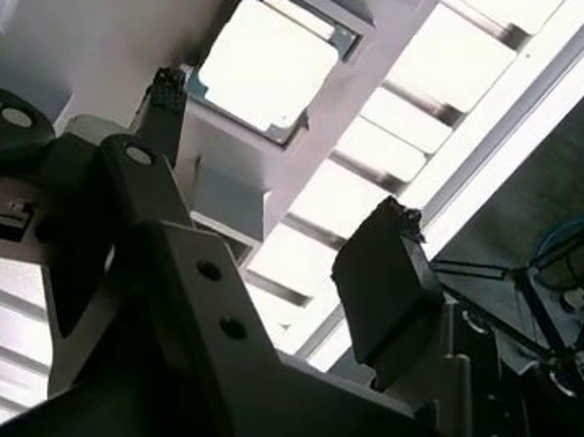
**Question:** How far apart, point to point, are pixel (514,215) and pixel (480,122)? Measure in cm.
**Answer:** 111.5 centimeters

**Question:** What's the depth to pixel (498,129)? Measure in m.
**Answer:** 0.289 meters

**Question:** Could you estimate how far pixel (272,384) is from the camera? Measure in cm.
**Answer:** 7.5 centimeters

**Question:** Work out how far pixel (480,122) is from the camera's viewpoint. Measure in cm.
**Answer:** 28.6 centimeters

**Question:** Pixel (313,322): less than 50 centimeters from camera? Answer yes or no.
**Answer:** Yes

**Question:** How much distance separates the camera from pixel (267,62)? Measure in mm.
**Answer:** 243 millimeters

